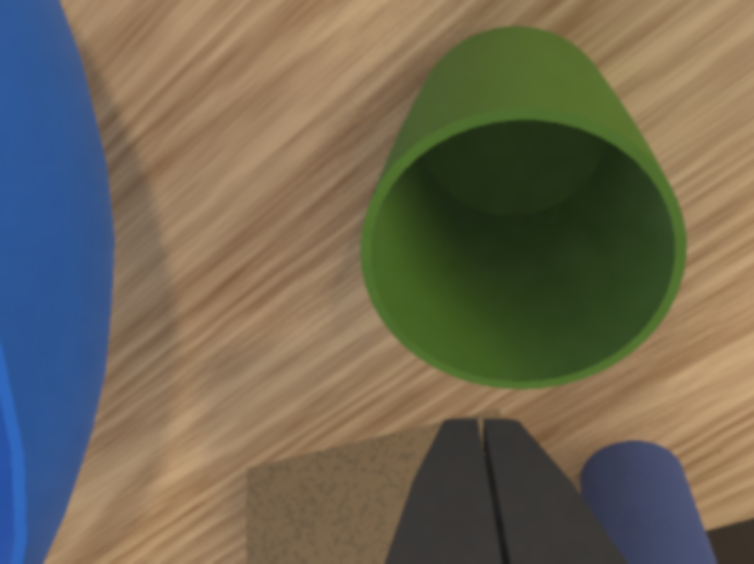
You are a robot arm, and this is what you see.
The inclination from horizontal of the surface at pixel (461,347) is 89 degrees.
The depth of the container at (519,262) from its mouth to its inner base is 6.3 cm.
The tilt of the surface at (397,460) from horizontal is 59 degrees.
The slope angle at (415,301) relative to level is 88 degrees.
